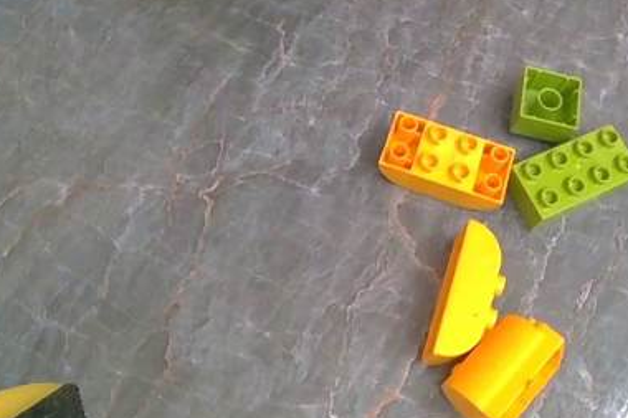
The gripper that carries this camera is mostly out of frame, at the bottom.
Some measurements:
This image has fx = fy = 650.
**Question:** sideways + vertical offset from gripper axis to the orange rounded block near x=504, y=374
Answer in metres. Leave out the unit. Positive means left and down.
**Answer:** (-0.043, 0.120)

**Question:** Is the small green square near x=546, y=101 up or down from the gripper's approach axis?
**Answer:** down

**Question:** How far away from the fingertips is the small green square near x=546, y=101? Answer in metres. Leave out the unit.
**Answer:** 0.279

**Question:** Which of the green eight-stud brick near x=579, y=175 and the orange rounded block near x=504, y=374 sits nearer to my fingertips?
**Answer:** orange rounded block

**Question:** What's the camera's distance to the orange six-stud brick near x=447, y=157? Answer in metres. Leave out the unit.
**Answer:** 0.323

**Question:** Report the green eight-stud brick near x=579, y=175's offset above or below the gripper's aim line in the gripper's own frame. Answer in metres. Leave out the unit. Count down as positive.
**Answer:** 0.072

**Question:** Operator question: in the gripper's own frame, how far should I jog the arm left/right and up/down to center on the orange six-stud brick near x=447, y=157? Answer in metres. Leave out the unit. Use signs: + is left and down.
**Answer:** (-0.022, 0.061)

